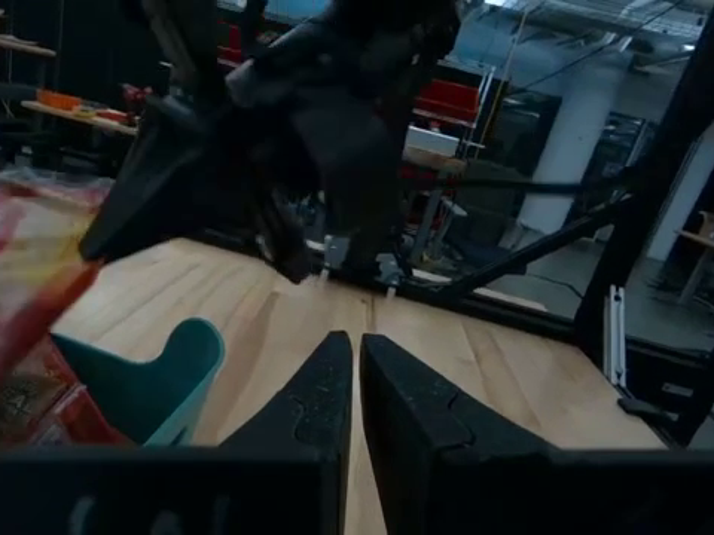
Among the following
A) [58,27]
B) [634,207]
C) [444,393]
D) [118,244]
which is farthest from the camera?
[58,27]

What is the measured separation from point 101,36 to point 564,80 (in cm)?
407.5

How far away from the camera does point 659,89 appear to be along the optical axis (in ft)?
15.894

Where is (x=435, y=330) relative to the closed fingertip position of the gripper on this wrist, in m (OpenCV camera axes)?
(0.107, 0.068, 0.574)

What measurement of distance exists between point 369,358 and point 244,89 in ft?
0.537

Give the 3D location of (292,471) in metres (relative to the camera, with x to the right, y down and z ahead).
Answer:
(-0.005, 0.014, 0.033)

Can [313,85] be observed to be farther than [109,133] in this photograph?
No

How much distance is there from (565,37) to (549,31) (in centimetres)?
16.6

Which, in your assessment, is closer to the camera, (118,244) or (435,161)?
(118,244)

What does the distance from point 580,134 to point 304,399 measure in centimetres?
544.3

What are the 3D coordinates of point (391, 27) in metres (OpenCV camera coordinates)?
(0.018, -0.125, 0.252)

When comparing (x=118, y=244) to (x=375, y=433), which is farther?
(x=118, y=244)

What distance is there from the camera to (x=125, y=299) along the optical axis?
0.512 meters

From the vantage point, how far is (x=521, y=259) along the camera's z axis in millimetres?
785

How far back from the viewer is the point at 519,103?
4.783m

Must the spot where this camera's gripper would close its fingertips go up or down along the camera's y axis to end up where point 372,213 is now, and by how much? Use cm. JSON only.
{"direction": "up", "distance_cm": 4.5}

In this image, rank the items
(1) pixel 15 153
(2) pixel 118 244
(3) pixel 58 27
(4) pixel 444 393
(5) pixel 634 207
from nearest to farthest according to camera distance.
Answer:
(4) pixel 444 393 → (2) pixel 118 244 → (5) pixel 634 207 → (1) pixel 15 153 → (3) pixel 58 27

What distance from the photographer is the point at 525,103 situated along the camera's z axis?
4788 millimetres

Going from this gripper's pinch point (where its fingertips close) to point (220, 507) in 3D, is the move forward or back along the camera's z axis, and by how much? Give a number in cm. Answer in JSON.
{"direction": "back", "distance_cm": 7.6}

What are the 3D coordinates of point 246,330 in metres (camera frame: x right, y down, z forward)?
(-0.123, 0.070, 0.524)

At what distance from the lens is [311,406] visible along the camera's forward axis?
6.8 cm

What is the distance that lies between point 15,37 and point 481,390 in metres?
4.060

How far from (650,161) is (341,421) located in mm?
762

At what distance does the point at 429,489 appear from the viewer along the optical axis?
0.064 meters

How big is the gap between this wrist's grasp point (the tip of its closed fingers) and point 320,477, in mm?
77

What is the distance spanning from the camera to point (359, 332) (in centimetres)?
61.2

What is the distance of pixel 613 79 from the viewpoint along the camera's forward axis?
4.794 meters
